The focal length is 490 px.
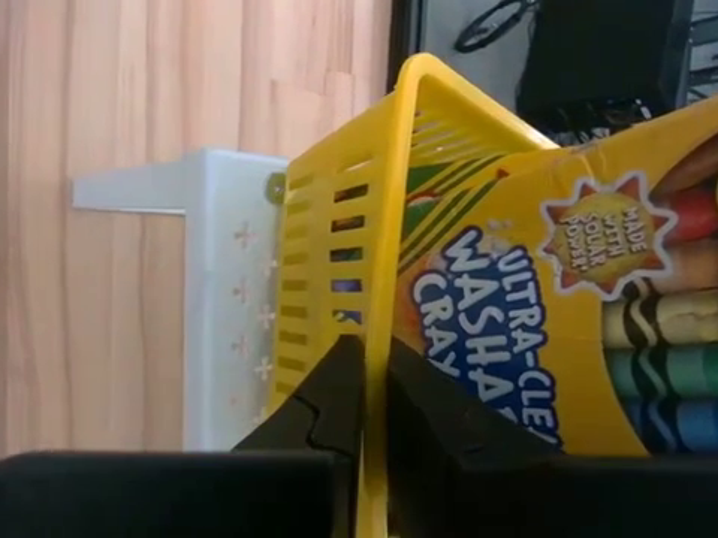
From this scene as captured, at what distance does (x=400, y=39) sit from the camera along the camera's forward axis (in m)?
0.374

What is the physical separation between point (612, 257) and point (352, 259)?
0.053 meters

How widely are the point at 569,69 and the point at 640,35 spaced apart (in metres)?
0.268

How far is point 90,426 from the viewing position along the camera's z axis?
23.8cm

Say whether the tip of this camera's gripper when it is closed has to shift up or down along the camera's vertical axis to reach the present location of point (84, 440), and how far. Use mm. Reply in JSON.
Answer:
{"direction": "down", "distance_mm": 68}

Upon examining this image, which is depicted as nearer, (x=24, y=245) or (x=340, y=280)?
(x=340, y=280)

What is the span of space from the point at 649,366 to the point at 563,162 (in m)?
0.042

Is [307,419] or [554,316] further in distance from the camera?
[554,316]

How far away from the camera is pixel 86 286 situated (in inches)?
9.10

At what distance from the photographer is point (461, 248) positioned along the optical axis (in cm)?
11.0

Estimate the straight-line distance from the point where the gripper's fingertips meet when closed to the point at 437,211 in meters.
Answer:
0.036

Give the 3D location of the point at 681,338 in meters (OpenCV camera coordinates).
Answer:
(0.053, 0.011, 0.082)

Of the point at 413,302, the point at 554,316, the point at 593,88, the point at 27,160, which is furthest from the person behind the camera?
the point at 593,88

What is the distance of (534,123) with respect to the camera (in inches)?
88.93

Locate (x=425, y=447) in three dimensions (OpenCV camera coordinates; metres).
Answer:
(0.010, 0.026, 0.071)

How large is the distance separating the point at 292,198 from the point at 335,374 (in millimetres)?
72

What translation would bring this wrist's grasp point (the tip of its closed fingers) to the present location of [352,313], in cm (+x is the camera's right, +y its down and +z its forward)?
(-0.6, -0.9, 0.5)

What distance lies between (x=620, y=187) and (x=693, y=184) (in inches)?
0.44

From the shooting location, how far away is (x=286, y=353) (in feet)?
0.454

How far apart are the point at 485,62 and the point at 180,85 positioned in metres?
1.987

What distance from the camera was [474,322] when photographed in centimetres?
10.5

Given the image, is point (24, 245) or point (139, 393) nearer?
point (24, 245)

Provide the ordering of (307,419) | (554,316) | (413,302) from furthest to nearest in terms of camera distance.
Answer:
(413,302)
(554,316)
(307,419)

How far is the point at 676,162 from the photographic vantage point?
0.283 feet

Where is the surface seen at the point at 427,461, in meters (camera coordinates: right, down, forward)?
(0.010, 0.028, 0.070)

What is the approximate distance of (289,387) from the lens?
135 millimetres

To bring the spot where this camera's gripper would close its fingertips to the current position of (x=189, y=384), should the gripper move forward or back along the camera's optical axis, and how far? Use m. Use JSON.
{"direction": "forward", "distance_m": 0.026}
